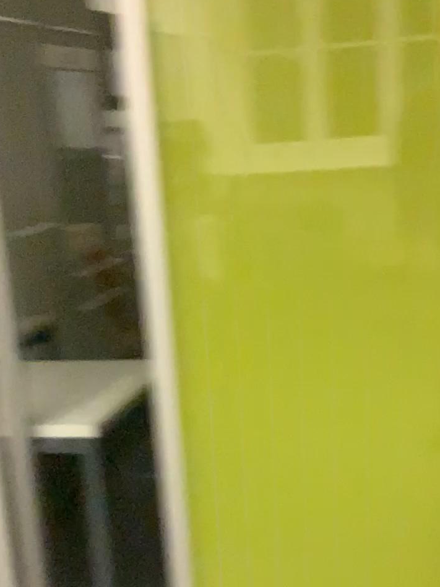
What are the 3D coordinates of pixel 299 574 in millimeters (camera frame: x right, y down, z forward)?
(164, 581, 2025)

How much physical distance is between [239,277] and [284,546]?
57cm

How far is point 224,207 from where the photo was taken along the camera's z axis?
75.7 inches

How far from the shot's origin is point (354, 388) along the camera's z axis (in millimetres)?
1925

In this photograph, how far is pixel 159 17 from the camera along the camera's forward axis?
1.85m

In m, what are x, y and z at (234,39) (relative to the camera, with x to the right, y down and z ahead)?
(0.03, -0.46, 1.85)

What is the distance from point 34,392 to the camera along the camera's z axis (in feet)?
7.19

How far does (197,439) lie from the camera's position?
2.00 meters

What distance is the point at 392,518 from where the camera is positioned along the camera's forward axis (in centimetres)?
196

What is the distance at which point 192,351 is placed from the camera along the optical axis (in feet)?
6.50

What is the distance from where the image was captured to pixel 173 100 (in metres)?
1.88

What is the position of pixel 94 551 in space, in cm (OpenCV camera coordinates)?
(-38, 78, 297)

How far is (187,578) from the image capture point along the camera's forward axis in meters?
2.06
